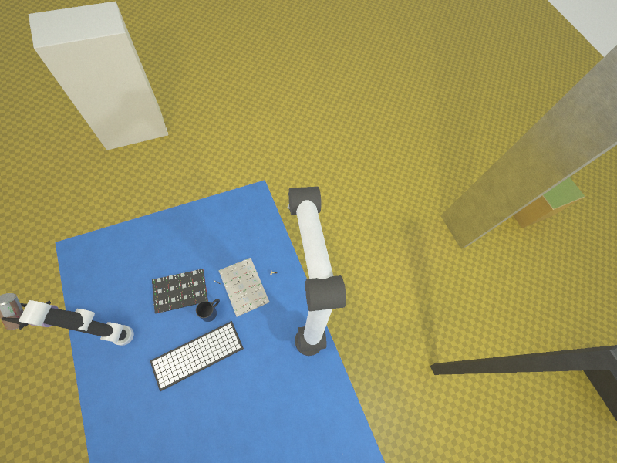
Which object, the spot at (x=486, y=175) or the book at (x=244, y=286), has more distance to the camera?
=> The spot at (x=486, y=175).
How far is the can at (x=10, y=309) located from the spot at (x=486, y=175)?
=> ~8.0 feet.
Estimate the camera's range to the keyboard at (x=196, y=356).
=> ~4.6 feet.
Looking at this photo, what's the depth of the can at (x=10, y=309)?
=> ~3.9 feet.
